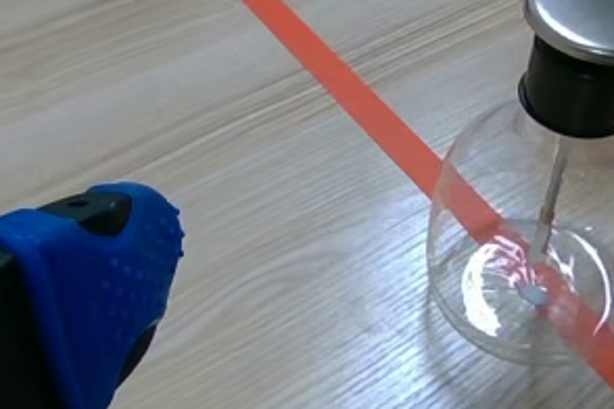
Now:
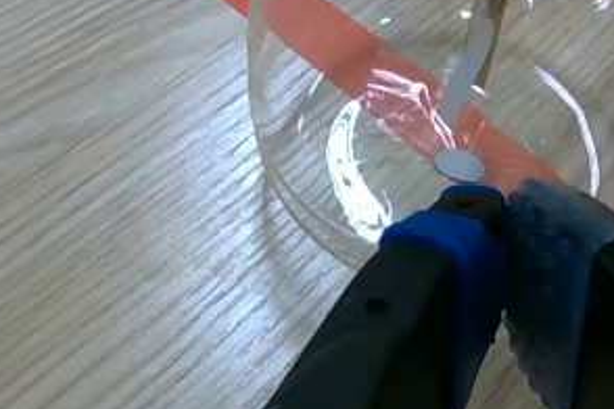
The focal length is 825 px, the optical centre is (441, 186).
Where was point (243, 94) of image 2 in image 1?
[423, 242]
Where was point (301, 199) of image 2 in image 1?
[446, 302]
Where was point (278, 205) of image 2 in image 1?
[434, 303]
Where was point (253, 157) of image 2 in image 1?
[424, 277]
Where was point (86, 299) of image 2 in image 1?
[335, 337]
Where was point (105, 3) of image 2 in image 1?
[357, 183]
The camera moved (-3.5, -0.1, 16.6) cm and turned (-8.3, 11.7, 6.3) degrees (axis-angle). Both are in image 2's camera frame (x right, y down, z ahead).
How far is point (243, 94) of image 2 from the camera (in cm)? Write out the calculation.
In image 1: (423, 242)
Lens distortion: small
With the camera's turn undone = (423, 242) rotated by (8.3, -11.7, -6.3) degrees = (251, 133)
Disparity in y = 133 - 94 = 39 px
Pixels from centre = 133 - 186 = -53 px
Depth = (focal length * move down - pixels from centre * move ahead) / disparity = (825 * (-0.1) - (-53) * 16.6) / 39 = (-82.5 - (-879.8)) / 39 = 797.3 / 39 = 20.4 cm
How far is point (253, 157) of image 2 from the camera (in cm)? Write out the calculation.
In image 1: (424, 277)
Lens distortion: small
With the camera's turn undone = (424, 277) rotated by (8.3, -11.7, -6.3) degrees = (257, 168)
Disparity in y = 168 - 157 = 11 px
Pixels from centre = 168 - 186 = -18 px
Depth = (focal length * move down - pixels from centre * move ahead) / disparity = (825 * (-0.1) - (-18) * 16.6) / 11 = (-82.5 - (-298.8)) / 11 = 216.3 / 11 = 19.7 cm
